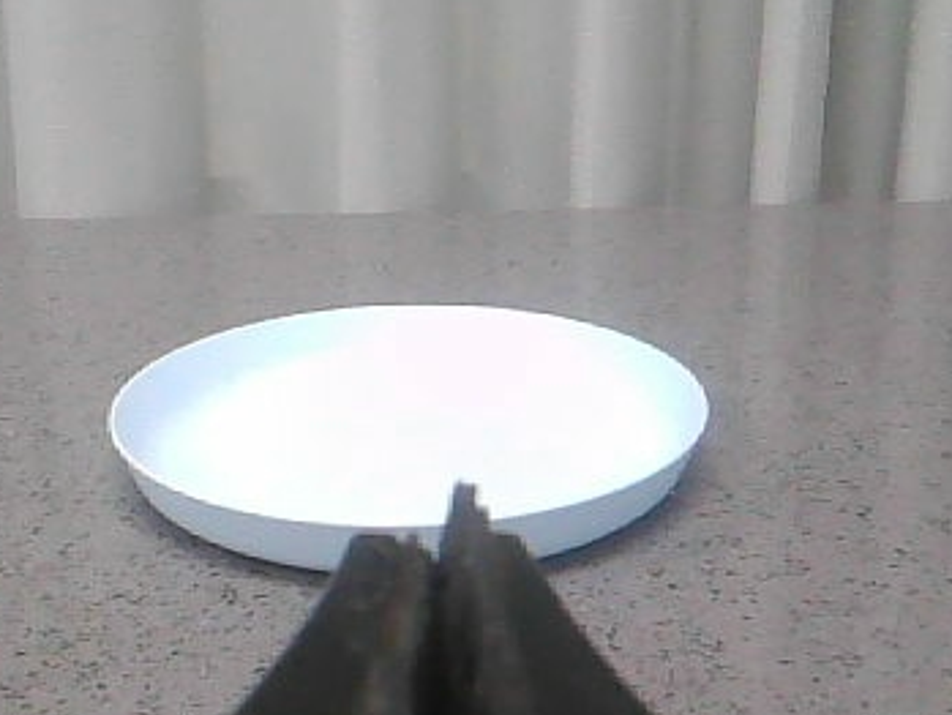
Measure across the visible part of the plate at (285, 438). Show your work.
Real size ≈ 17.4 cm
Opposite edges: (119, 452), (705, 415)
Apparent size = √((705 − 119)² + (452 − 415)²) = 587 px
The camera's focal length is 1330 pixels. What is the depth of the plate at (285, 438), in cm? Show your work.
Depth = focal length × real size / apparent size = 1330 × 17.4 / 587 = 39.4 cm
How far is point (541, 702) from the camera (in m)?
0.088
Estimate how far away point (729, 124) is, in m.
0.767
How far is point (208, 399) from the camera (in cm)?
45.1
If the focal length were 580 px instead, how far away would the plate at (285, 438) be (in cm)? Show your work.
Depth = focal length × real size / apparent size = 580 × 17.4 / 587 = 17.2 cm
